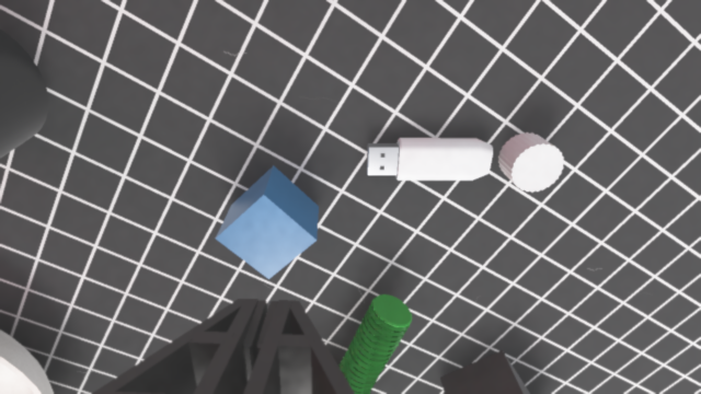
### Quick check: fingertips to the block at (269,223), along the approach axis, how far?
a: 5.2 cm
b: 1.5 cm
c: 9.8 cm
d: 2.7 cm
a

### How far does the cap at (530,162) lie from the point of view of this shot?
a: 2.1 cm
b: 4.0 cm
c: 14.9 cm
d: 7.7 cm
c

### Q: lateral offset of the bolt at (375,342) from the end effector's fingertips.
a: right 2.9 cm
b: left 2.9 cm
a

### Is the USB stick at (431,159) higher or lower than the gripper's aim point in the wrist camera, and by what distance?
up 1.9 cm

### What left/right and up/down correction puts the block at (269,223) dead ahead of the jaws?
left 1.1 cm, up 0.1 cm

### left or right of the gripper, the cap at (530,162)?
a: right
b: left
a

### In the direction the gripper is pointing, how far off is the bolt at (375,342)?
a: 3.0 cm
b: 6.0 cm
b

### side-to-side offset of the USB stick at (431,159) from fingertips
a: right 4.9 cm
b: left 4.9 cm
a

